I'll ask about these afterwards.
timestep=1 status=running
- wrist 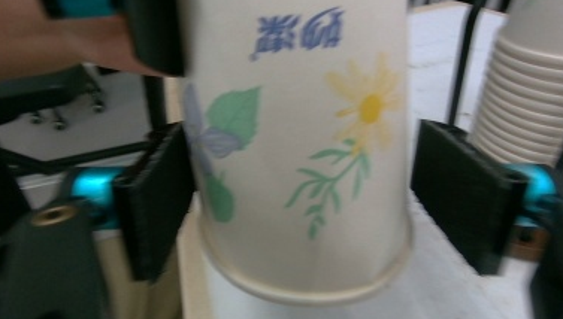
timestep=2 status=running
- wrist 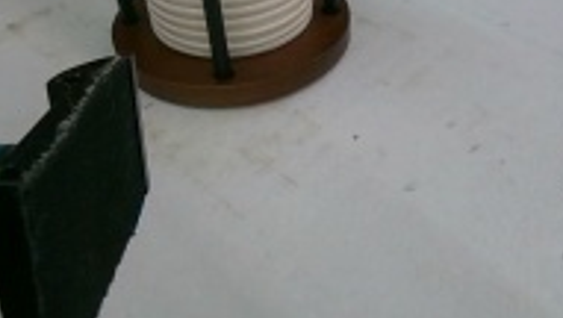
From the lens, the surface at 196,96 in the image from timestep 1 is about 80 millimetres away.
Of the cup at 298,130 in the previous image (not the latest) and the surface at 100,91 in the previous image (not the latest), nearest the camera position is the cup at 298,130 in the previous image (not the latest).
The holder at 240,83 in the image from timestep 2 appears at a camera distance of 253 millimetres.
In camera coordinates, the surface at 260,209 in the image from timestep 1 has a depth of 84 millimetres.
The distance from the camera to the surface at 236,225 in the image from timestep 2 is 217 millimetres.
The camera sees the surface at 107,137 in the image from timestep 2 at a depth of 97 millimetres.
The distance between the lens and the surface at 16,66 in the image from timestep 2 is 288 millimetres.
